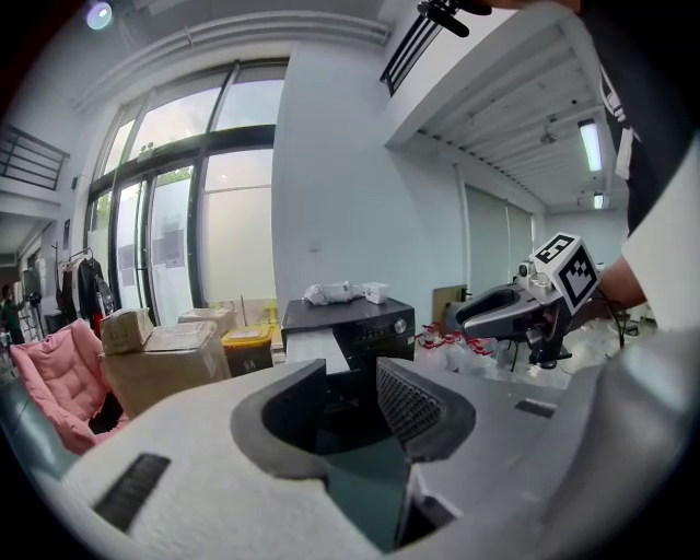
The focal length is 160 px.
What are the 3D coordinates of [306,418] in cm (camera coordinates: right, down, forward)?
(-2.6, 8.9, 8.3)

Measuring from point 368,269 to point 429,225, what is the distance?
0.96m

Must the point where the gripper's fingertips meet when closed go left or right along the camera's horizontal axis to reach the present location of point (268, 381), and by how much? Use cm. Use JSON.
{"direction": "left", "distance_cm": 5.1}

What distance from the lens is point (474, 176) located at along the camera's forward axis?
2.02m

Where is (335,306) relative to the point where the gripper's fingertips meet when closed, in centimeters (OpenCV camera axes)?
(-7.9, 9.9, 73.6)

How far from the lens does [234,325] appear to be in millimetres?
1366

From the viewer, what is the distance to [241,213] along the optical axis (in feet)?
5.07

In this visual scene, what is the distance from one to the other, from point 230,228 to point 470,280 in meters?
3.21

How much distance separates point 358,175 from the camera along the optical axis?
152.6 cm

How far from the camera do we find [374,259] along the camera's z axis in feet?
5.35

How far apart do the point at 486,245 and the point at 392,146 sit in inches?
83.76

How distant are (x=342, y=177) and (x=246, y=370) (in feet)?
6.19

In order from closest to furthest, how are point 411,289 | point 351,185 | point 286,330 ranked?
point 286,330 → point 351,185 → point 411,289

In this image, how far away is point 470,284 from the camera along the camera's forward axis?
2.12 meters

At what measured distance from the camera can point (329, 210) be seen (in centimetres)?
148.2

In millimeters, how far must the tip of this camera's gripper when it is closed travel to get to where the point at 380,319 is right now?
595

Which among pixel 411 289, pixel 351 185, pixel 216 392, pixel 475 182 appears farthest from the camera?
pixel 475 182

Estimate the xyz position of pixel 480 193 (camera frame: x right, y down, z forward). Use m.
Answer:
(2.290, -1.475, 2.218)

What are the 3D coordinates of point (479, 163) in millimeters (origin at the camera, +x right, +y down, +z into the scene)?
(2143, -1877, 1943)

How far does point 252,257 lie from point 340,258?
956 millimetres

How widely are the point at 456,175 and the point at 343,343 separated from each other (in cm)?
268.6

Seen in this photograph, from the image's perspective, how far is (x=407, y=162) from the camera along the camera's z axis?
5.475 ft

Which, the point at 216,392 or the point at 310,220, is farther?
the point at 310,220

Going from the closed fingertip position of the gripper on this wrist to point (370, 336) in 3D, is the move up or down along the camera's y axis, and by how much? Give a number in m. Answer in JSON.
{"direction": "down", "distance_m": 0.194}

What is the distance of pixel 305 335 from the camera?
597mm

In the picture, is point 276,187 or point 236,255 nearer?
point 276,187

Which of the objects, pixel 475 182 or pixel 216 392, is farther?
pixel 475 182
